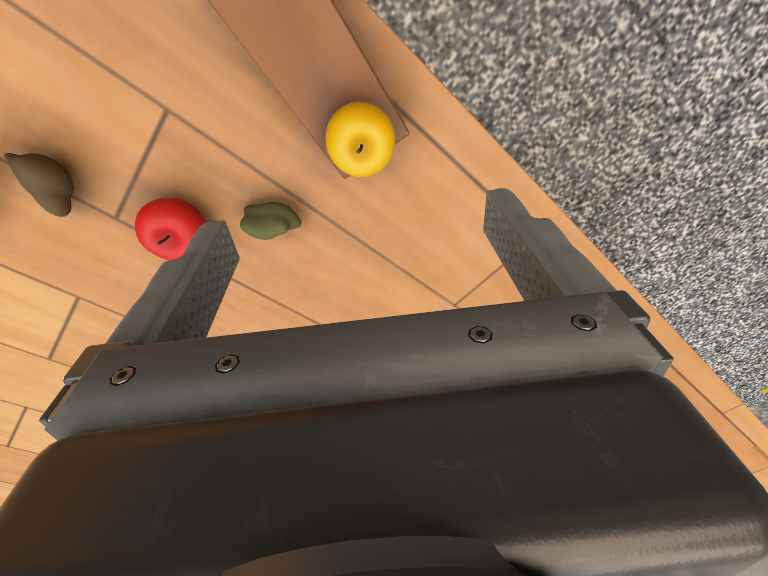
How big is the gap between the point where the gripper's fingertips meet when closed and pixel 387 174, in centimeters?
22.2

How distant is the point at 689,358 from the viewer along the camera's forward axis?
1.936ft

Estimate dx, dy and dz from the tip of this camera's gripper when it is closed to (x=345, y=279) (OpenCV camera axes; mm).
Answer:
(-35, 17, 279)

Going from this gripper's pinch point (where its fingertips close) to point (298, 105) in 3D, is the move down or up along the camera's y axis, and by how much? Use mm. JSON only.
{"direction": "up", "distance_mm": 117}

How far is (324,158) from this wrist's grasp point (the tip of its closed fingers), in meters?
0.22

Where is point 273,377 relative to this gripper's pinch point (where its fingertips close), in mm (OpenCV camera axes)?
(-10, 44, -92)

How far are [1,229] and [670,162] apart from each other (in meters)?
1.74

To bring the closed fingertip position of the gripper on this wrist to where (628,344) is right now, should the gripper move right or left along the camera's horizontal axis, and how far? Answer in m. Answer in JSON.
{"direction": "right", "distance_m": 0.056}

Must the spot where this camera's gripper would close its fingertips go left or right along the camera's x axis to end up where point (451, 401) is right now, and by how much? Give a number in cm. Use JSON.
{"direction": "right", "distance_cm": 2.2}

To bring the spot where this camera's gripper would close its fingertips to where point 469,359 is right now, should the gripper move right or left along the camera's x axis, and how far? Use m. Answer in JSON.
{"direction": "right", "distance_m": 0.027}

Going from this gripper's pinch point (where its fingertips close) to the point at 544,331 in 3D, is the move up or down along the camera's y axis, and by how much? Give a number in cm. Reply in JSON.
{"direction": "down", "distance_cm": 3.6}

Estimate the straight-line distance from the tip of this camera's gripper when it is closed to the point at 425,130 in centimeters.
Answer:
22.3

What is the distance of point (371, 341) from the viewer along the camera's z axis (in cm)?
7.4

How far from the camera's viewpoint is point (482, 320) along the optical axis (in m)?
0.08

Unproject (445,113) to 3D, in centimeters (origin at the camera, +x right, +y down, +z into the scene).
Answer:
(5.6, -16.0, 33.5)

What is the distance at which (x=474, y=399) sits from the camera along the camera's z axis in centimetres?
6.1

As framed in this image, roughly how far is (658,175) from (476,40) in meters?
0.85

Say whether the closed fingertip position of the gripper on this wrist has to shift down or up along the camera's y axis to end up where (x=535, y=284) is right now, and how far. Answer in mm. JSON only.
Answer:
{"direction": "down", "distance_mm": 27}

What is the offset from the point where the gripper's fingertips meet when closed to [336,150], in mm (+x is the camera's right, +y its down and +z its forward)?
(-25, -77, 116)

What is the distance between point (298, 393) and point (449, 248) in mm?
377
